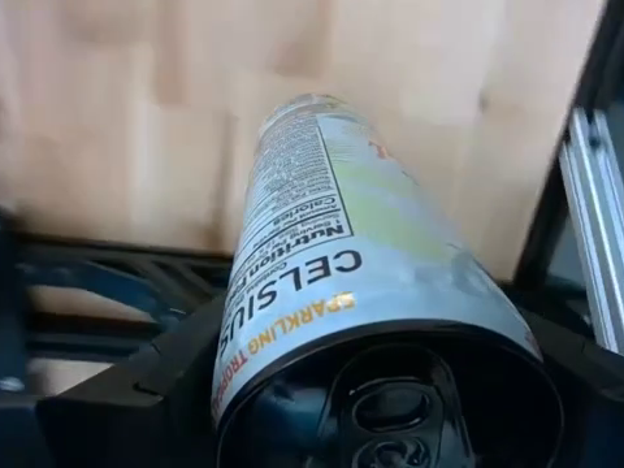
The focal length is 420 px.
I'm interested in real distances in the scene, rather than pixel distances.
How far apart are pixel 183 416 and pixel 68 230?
22.4 centimetres

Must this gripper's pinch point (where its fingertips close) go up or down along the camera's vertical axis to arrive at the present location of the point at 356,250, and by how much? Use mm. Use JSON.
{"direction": "up", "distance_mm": 17}

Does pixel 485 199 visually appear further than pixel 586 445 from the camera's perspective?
Yes

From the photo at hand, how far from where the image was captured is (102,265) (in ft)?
0.758

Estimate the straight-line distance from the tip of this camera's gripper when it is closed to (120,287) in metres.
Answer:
0.162

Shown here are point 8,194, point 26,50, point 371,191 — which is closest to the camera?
point 371,191

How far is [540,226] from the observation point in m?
0.261

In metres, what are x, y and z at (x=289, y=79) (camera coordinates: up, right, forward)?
(0.082, -0.012, 0.224)

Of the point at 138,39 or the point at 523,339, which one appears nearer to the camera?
the point at 523,339

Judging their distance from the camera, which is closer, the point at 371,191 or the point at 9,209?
the point at 371,191

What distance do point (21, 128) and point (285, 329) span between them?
235mm

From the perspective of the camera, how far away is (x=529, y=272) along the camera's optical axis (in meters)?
0.271

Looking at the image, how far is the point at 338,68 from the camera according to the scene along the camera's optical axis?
0.732 ft

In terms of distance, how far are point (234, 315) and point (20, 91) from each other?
0.720 ft

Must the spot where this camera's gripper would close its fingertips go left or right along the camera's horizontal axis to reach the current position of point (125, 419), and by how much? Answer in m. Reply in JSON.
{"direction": "left", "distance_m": 0.035}

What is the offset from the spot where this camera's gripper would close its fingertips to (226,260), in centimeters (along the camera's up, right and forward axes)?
(0.4, -6.3, 14.7)

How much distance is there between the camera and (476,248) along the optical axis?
0.267 m

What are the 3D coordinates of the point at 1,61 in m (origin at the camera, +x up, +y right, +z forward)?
(0.088, -0.157, 0.215)

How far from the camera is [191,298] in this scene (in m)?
0.209

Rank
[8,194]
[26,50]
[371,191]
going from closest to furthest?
[371,191], [26,50], [8,194]

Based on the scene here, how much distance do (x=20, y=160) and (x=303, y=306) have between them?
0.239 meters

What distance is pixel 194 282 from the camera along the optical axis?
0.734ft

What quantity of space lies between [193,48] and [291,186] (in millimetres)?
155

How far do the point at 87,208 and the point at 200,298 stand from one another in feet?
0.313

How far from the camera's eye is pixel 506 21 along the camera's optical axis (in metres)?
0.218

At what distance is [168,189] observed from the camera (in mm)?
244

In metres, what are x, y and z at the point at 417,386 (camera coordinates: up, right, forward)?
(-0.023, 0.016, 0.062)
